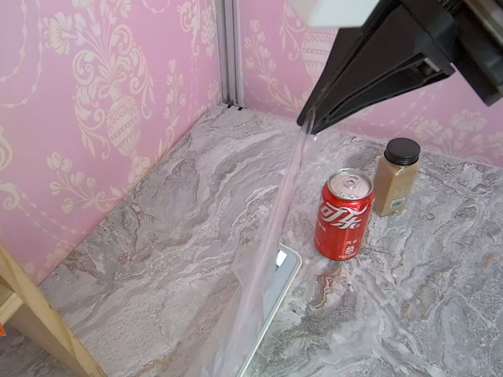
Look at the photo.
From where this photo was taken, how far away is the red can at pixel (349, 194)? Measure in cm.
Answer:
The red can at pixel (349, 194) sits about 43.9 cm away.
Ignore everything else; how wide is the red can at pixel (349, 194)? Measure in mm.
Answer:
Probably around 60 mm.
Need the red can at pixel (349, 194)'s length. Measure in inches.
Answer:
Probably 4.7 in.
